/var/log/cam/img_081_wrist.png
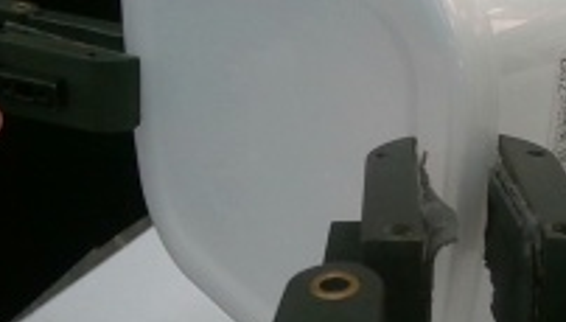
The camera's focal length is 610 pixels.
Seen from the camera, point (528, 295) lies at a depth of 72 millimetres.
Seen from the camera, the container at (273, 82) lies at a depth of 165 millimetres.
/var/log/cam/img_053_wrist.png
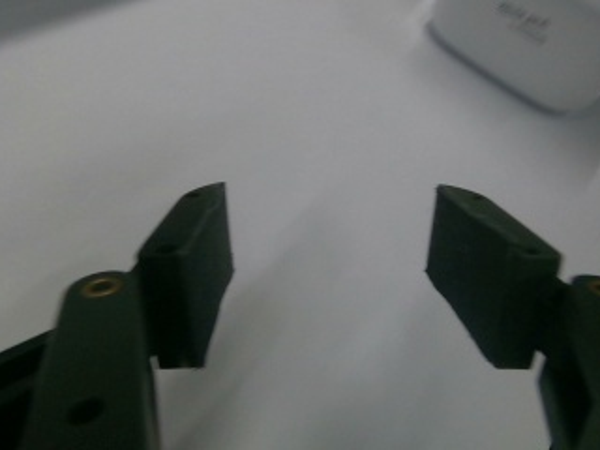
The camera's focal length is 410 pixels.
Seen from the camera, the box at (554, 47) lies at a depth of 204 millimetres.
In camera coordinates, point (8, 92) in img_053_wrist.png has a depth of 156 millimetres.
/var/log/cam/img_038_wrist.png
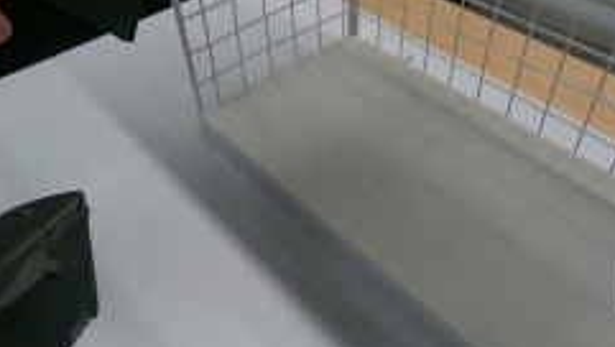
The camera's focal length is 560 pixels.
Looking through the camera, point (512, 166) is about 346 millimetres away.
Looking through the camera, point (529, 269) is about 294 millimetres away.
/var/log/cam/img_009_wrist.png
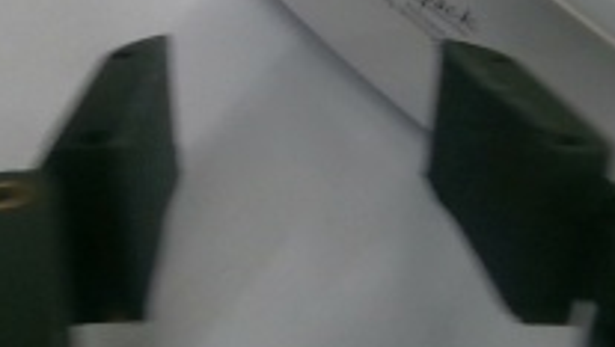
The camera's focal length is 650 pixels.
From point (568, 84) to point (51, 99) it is 93 millimetres.
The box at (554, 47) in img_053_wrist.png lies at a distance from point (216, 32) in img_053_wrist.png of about 171 millimetres.
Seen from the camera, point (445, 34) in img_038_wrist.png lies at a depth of 506 millimetres.
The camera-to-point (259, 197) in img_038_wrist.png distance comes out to 363 millimetres.
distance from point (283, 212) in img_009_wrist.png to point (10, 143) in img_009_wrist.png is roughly 54 millimetres
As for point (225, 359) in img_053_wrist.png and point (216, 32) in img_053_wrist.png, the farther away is point (216, 32) in img_053_wrist.png.
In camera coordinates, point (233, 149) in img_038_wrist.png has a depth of 380 millimetres.
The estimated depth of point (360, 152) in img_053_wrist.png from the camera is 180 millimetres.
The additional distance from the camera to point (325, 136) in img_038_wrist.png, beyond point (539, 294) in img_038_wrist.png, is 95 millimetres.
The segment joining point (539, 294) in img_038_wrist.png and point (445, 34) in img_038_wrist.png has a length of 293 millimetres.
